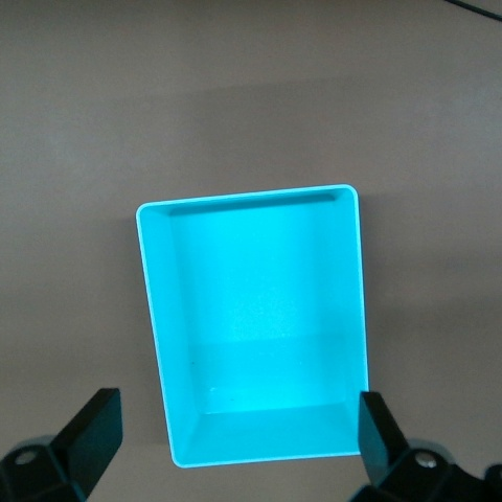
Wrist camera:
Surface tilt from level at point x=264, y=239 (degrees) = 1
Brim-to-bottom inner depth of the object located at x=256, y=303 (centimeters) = 9
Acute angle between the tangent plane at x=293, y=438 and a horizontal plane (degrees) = 82
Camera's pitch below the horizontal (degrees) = 81
